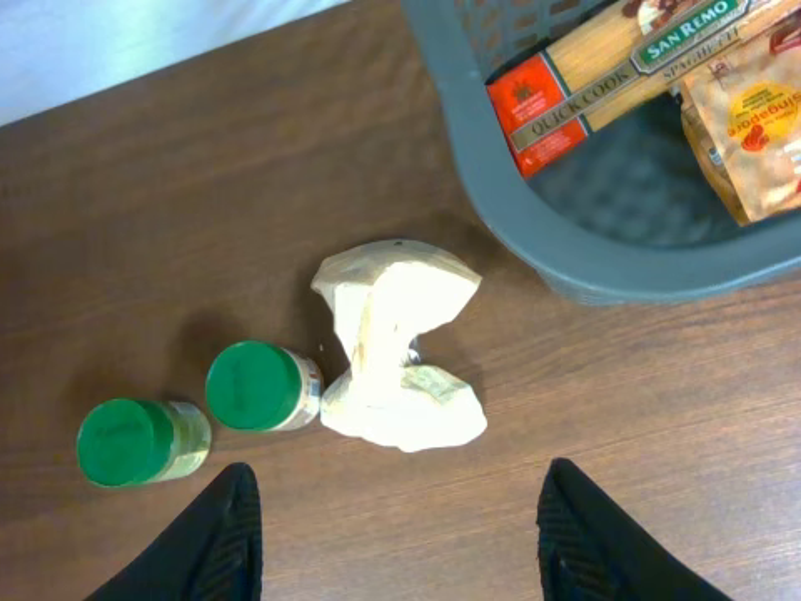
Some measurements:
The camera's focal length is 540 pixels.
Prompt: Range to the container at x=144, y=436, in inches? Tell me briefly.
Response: Measured from the camera, the container at x=144, y=436 is 15.8 in away.

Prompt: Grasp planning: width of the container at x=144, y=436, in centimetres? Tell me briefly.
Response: To fit around the container at x=144, y=436, the fingers should spread 6.1 cm.

